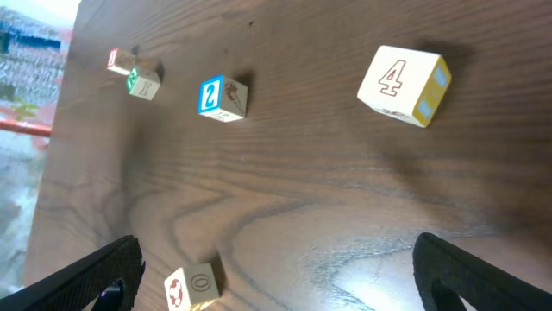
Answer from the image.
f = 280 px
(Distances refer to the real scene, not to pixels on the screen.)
How far is the spot at pixel (64,176) to the spot at pixel (533,91)? Tell me briefly.
=> Somewhere around 76.3 cm.
How far is the spot at pixel (400,214) to the spot at pixel (138,182)? Tell me briefly.
=> Somewhere around 32.9 cm.
How far is the spot at pixel (366,206) to the spot at pixel (114,130)? Tell me briefly.
=> Somewhere around 43.5 cm.
Which of the spot at pixel (262,183) and the spot at pixel (400,214) is at the front, depth-wise? Answer in a sentence.
=> The spot at pixel (400,214) is closer.
What's the distance to the spot at pixel (64,176) from the camera position? Tell me briefly.
=> Maybe 61.4 cm.
Pick the farther one: the spot at pixel (533,91) or the spot at pixel (138,182). Tell me briefly.
=> The spot at pixel (138,182), by depth.
Is the gap between the camera and the spot at pixel (366,206) smaller than 8 cm?
=> no
